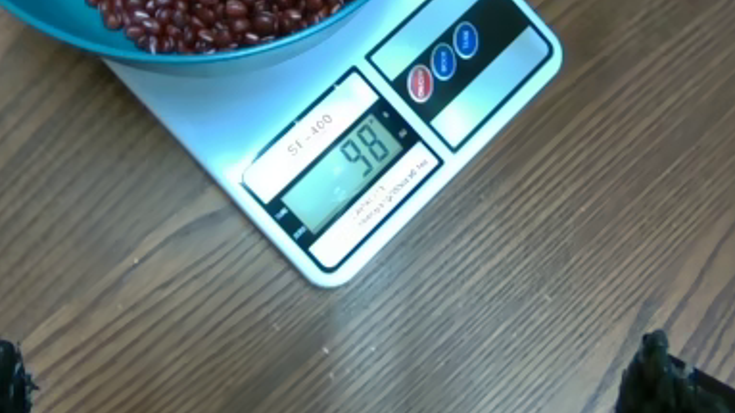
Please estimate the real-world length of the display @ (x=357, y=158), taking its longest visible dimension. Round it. 2 inches
